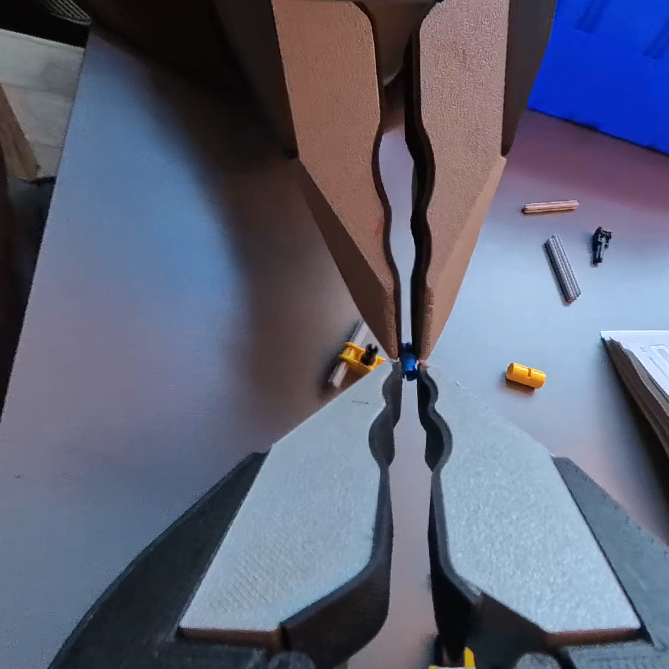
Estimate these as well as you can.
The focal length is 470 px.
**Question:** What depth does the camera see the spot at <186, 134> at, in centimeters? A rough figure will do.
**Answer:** 25 cm from the camera.

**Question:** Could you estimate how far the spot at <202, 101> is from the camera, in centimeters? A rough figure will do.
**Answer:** That's 26 cm.

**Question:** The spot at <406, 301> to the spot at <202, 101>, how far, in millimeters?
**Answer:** Approximately 139 mm.

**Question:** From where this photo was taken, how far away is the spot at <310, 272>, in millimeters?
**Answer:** About 219 mm from the camera.

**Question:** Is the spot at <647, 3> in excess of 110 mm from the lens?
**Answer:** Yes.

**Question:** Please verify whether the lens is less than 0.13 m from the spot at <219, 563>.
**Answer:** Yes.

